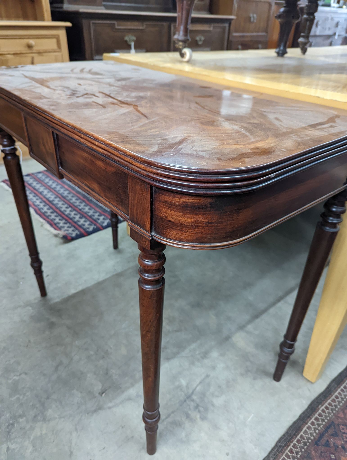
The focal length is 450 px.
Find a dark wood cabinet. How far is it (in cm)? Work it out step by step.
Position in the image: (137, 32)
Opposite edges: (54, 19), (228, 32)
Size in pixels = sqrt((228 - 54)^2 + (32 - 19)^2) = 174 px
Physical size: about 135.0 cm
Distance from the camera = focal length * physical size / size in pixels = 450 * 135.0 / 174 = 349.1 cm
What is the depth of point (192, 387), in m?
1.811
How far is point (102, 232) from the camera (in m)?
2.662
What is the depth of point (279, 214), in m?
1.294
